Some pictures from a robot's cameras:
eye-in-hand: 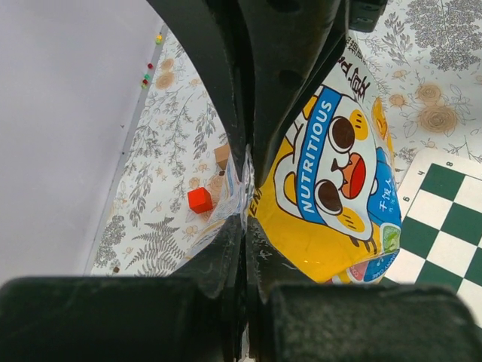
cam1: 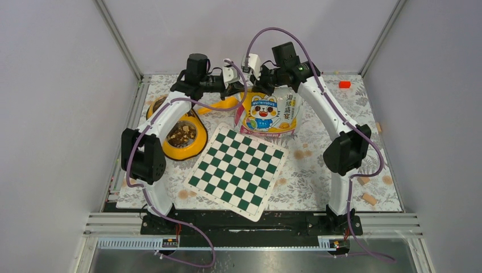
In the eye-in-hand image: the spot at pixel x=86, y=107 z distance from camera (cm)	51.3
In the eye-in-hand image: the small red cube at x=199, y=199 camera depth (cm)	44.0
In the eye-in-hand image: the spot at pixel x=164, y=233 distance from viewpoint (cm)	46.4
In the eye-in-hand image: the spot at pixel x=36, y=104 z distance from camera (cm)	43.3
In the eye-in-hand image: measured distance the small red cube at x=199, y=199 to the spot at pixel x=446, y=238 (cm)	29.7
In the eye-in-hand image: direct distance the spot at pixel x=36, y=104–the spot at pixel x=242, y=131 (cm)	41.8
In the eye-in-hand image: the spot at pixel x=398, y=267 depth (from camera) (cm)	34.5
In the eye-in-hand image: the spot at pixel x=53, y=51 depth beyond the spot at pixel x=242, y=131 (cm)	33.0
